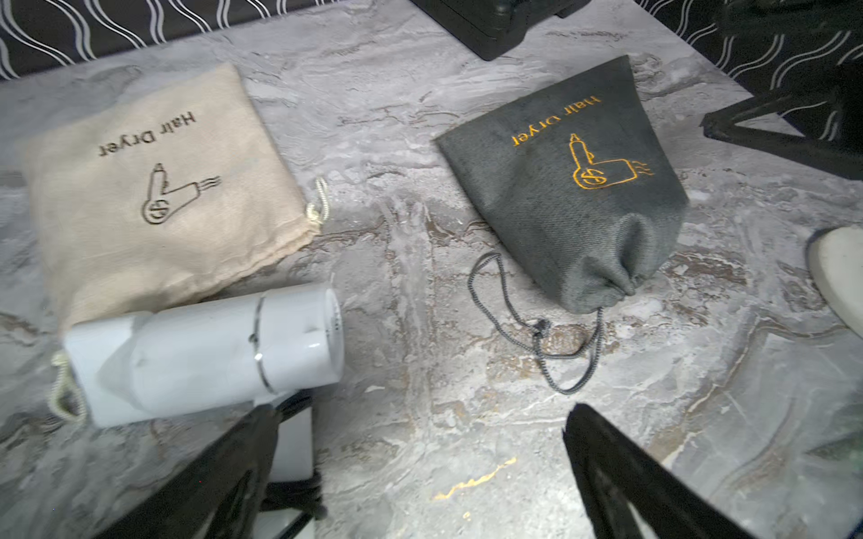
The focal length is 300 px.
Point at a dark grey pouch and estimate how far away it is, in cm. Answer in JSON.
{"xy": [562, 167], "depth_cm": 25.5}
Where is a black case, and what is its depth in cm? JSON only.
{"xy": [490, 25], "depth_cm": 36.4}
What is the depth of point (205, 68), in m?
0.363
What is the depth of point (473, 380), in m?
0.240
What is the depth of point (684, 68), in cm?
42.1
